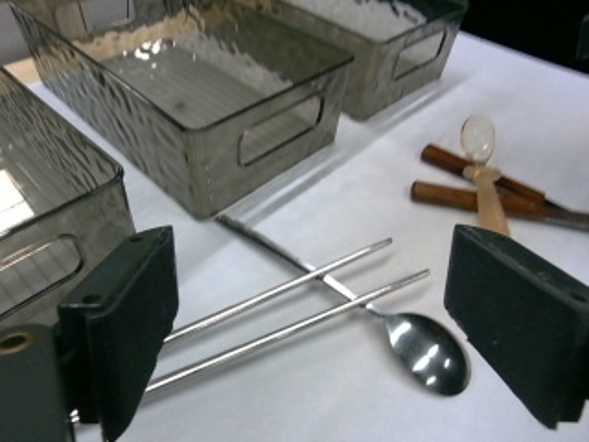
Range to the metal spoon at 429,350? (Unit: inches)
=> About 8.7 in
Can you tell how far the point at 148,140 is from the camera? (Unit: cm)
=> About 26.7 cm
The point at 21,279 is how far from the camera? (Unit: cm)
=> About 23.1 cm
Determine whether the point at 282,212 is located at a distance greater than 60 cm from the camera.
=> No
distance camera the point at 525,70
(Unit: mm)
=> About 479 mm
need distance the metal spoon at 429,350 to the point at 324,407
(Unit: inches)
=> About 2.6 in
